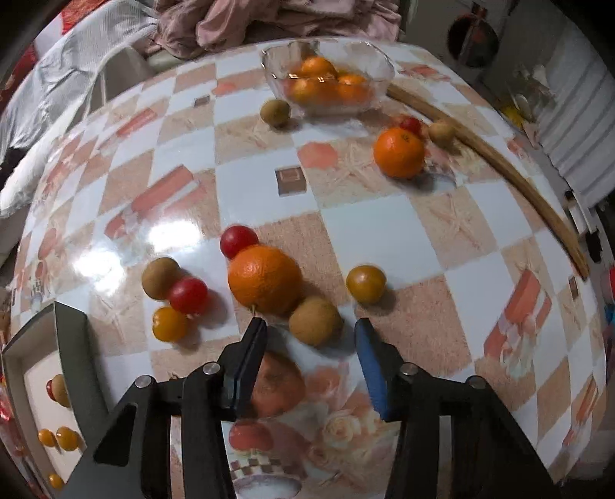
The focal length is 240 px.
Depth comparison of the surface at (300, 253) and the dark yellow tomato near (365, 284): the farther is the surface at (300, 253).
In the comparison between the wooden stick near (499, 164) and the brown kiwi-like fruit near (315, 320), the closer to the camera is the brown kiwi-like fruit.
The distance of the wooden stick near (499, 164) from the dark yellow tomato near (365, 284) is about 0.198 m.
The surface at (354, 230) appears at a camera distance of 0.148 m.
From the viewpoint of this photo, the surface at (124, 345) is 0.119 m away.
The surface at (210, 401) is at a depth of 0.060 m.
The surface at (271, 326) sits 0.127 m from the camera.
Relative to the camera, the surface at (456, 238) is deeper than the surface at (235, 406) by 0.084 m.
